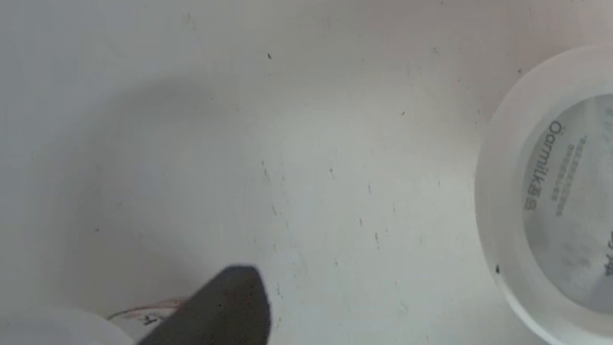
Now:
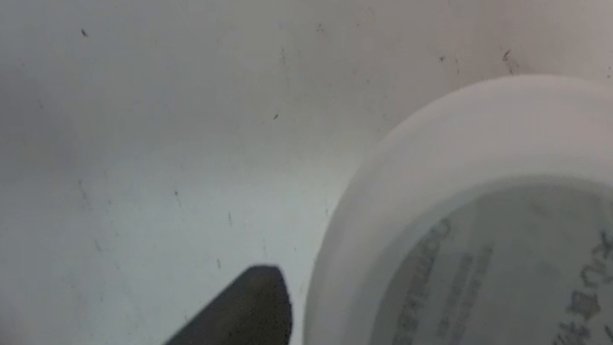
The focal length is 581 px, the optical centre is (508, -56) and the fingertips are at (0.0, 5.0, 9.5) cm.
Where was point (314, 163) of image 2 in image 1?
[430, 144]
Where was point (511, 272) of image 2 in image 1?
[596, 155]
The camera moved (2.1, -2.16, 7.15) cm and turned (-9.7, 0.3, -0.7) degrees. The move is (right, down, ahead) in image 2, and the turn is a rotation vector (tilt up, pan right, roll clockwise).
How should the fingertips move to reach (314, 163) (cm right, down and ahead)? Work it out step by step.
Same point in image 1: (430, 144)
Lens distortion: small
Corrected for the turn = (430, 144) rotated by (9.7, -0.3, 0.7) degrees = (428, 38)
Disparity in y = 38 − 163 = -125 px
Pixels from centre = 38 − (-56) = 94 px
Depth = (focal length × move down − pixels from centre × move ahead) ÷ disparity = (581 × (-2.16) − 94 × 7.15) ÷ (-125) = (-1254.96 − 672.1) ÷ (-125) = -1927.06 ÷ (-125) = 15.4 cm
Right of the camera ≈ -5.2 cm
Down from the camera ≈ 5.5 cm
From the fingertips = (right, down, depth) − fingertips = (-5.2, 5.5, 15.4) − (0.0, 5.0, 9.5) = (-5.2, 0.5, 5.9) cm
Between the fingers? no
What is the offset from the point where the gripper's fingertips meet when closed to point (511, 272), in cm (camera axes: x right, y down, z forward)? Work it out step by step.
Same point in image 1: (596, 155)
Lens distortion: small
Corrected for the turn = (596, 155) rotated by (9.7, -0.3, 0.7) degrees = (587, 50)
Disparity in y = 50 − 272 = -222 px
Pixels from centre = 50 − (-56) = 106 px
Depth = (focal length × move down − pixels from centre × move ahead) ÷ disparity = (581 × (-2.16) − 106 × 7.15) ÷ (-222) = (-1254.96 − 757.9) ÷ (-222) = -2012.86 ÷ (-222) = 9.1 cm
Right of the camera ≈ 0.0 cm
Down from the camera ≈ 4.8 cm
From the fingertips = (right, down, depth) − fingertips = (0.0, 4.8, 9.1) − (0.0, 5.0, 9.5) = (0.0, -0.2, -0.4) cm
Between the fingers? yes
